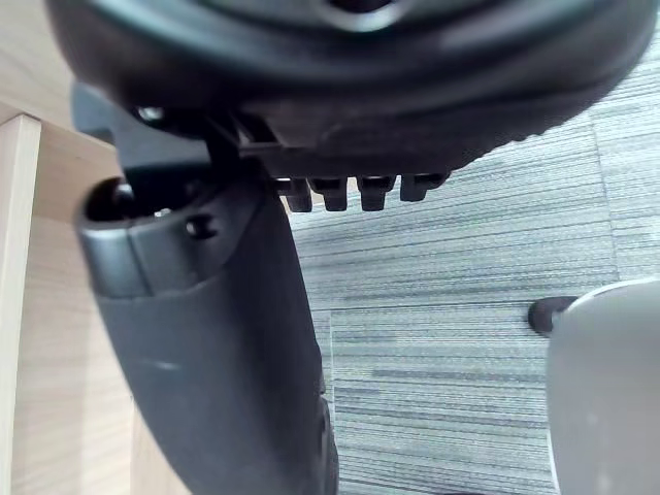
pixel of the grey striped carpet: (464, 310)
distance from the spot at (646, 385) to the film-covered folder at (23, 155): no film-covered folder in this image
